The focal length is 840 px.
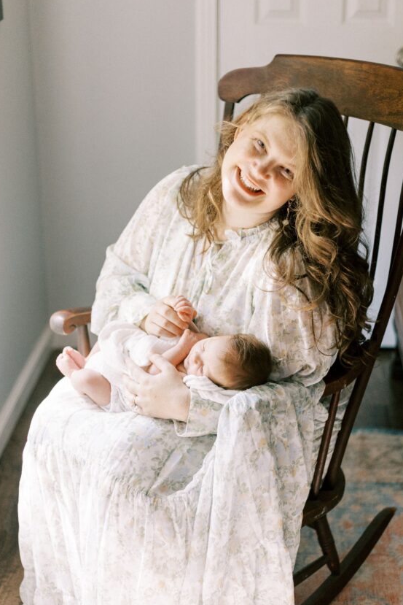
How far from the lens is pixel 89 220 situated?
127 inches

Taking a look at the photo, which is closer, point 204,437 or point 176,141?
point 204,437

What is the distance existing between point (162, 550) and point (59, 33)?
80.2 inches

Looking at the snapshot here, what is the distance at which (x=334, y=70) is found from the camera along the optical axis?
2054mm

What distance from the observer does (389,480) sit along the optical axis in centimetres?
258

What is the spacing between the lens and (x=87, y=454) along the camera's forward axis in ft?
5.55

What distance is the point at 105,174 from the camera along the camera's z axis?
317 centimetres

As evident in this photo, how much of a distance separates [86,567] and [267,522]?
0.38 m

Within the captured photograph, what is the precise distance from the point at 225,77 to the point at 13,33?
93 cm

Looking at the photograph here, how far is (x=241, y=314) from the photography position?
1.92 m

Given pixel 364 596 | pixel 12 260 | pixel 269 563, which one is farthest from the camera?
pixel 12 260

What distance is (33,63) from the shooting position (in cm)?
304

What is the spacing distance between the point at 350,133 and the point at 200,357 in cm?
156

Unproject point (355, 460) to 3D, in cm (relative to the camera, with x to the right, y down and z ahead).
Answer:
(50, 51, 268)

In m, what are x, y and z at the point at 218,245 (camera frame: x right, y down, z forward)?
(0.04, -0.14, 2.01)

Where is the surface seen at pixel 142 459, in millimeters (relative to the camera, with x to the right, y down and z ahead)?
(-118, 314, 1668)

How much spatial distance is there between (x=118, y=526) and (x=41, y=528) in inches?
10.7

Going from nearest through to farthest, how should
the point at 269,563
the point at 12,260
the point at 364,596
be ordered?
the point at 269,563
the point at 364,596
the point at 12,260

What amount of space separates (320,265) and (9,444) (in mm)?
1385

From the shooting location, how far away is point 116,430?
67.9 inches

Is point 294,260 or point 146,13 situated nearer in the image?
point 294,260

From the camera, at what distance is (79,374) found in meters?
1.88
